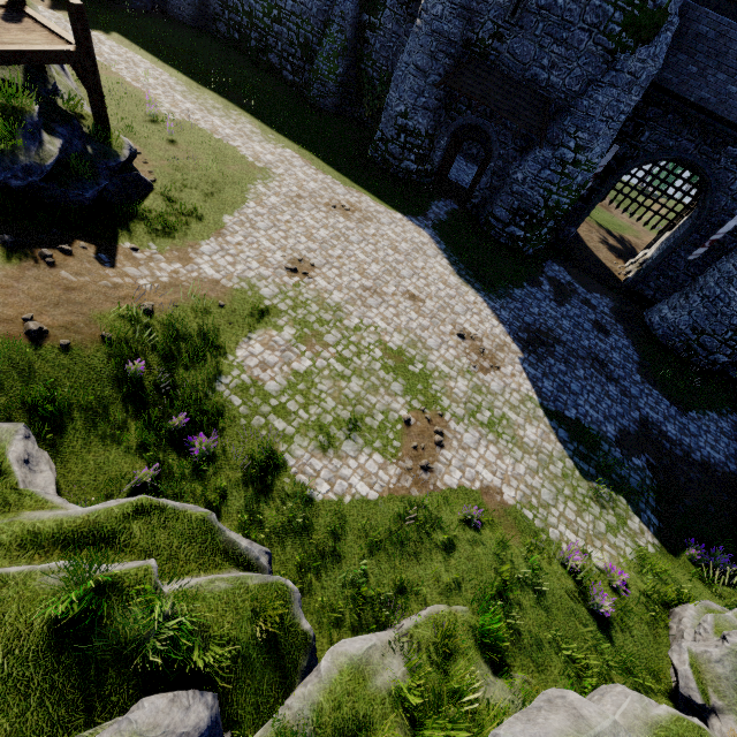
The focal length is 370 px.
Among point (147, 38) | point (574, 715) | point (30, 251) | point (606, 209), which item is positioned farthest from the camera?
point (606, 209)

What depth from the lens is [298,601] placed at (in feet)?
22.6

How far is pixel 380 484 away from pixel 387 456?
0.84m

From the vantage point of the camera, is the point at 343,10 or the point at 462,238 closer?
the point at 462,238

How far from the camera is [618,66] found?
15.8 meters

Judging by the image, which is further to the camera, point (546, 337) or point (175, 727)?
point (546, 337)

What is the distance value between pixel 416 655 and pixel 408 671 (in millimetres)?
404

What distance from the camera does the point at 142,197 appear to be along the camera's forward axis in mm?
13672

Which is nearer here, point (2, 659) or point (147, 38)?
point (2, 659)

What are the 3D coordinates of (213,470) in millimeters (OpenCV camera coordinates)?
(-3651, 2403, 8688)

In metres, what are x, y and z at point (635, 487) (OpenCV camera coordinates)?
(8.99, 4.02, 12.42)

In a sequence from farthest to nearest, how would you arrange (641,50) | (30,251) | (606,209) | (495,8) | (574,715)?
(606,209)
(495,8)
(641,50)
(30,251)
(574,715)

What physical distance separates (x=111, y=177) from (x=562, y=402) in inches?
691

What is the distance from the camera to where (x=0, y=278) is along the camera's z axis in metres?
8.29

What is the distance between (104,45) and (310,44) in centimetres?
1225

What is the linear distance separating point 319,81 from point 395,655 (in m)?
29.8

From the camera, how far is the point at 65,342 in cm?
830

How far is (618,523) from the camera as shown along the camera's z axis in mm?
11266

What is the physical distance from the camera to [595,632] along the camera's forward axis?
28.1 feet

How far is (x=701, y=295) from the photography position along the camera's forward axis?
733 inches

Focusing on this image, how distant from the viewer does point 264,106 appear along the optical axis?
72.2ft

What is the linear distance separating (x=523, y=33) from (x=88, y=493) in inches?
937

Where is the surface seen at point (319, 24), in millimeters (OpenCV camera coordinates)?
(-3169, -22256, 23859)
